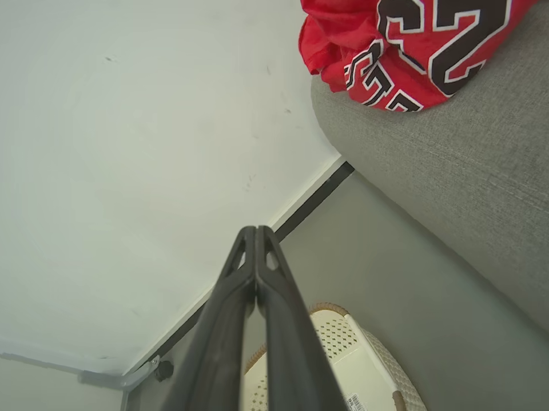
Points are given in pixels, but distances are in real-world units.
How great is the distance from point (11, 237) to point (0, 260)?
0.08m

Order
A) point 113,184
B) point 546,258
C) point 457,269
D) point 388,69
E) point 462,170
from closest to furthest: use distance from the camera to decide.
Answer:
point 546,258 → point 462,170 → point 388,69 → point 457,269 → point 113,184

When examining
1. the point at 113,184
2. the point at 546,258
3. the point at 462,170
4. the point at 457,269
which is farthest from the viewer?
the point at 113,184

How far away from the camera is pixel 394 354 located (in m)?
0.46

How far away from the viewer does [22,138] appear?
0.54 metres

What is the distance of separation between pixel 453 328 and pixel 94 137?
0.74 meters

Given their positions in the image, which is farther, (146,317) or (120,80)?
(146,317)

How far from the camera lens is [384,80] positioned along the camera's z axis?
0.816 feet

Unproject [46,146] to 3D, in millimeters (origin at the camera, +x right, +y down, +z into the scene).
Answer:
(-463, -120, 557)

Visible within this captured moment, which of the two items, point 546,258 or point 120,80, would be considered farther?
point 120,80

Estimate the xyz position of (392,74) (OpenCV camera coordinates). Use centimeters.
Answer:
(9.8, -11.0, 24.4)

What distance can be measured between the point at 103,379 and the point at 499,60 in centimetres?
120.0

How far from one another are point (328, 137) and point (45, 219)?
0.66 metres

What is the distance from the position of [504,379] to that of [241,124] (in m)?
0.61

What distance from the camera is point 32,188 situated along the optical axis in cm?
59.2

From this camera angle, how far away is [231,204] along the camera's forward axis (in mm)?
711

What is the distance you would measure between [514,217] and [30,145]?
755mm

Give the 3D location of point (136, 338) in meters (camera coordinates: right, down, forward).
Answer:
(-0.465, 0.448, 0.897)

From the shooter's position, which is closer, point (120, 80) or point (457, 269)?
point (457, 269)

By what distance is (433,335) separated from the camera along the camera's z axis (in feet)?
1.43

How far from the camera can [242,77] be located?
1.876ft

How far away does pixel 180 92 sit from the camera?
56.3 centimetres

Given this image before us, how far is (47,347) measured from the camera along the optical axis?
0.84 m
